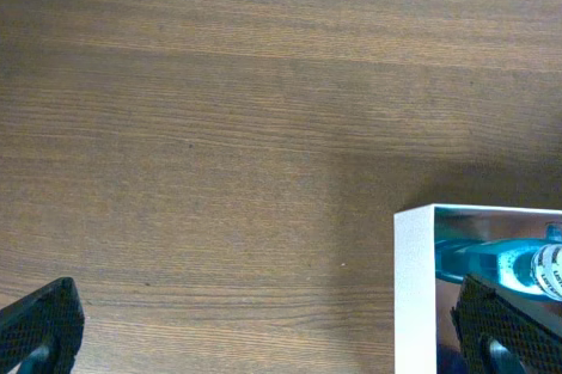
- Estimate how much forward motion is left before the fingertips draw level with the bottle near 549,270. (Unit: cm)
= 10.4
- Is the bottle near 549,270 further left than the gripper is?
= No.
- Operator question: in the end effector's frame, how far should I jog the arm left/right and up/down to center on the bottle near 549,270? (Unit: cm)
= 16.3 right; 8.6 down
